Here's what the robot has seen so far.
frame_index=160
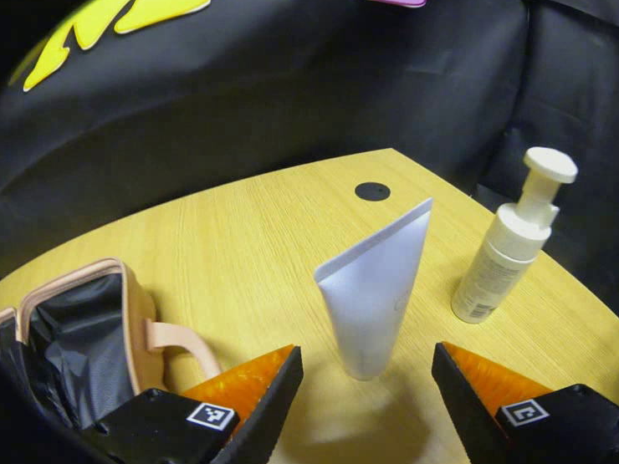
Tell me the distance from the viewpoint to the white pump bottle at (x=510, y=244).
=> ~147 mm.
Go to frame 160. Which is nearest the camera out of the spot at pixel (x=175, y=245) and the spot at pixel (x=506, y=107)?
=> The spot at pixel (x=175, y=245).
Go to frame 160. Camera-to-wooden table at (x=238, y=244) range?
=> ~342 mm.
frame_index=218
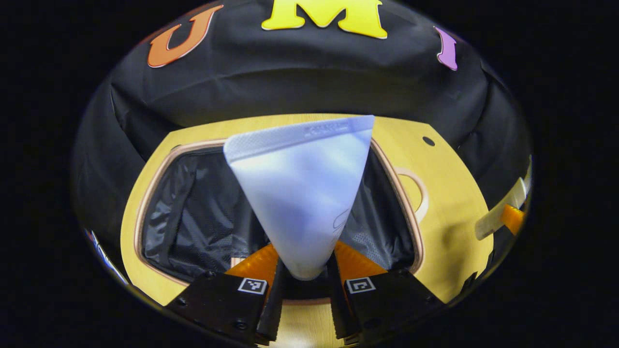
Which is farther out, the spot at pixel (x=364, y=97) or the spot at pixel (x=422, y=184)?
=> The spot at pixel (x=364, y=97).
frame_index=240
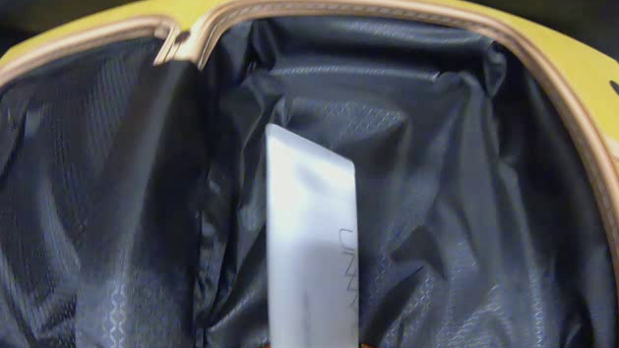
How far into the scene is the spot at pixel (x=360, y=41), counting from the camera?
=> ~173 mm.
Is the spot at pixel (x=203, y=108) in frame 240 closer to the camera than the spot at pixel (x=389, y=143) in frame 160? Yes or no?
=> Yes.
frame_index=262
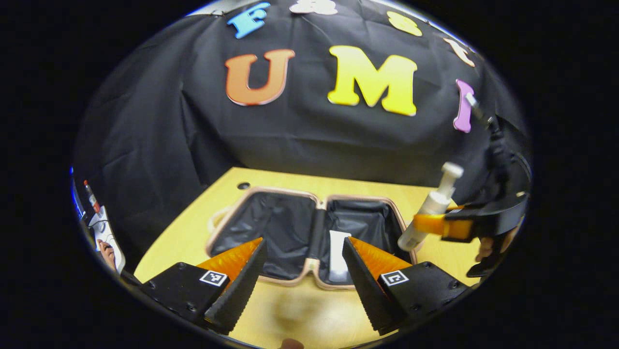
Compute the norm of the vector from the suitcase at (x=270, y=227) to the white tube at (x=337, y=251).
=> ~166 mm.
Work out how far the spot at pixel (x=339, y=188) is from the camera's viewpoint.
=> ~562 mm.
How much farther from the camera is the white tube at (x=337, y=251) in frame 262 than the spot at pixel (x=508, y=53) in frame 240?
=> 134 mm.
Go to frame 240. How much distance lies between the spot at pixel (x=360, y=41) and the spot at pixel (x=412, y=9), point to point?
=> ~41 mm.
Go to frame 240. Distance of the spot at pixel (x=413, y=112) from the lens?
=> ~182 mm.
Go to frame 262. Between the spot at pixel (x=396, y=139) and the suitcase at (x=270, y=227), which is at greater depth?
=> The spot at pixel (x=396, y=139).
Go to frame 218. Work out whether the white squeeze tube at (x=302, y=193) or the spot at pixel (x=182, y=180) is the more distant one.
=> The spot at pixel (x=182, y=180).
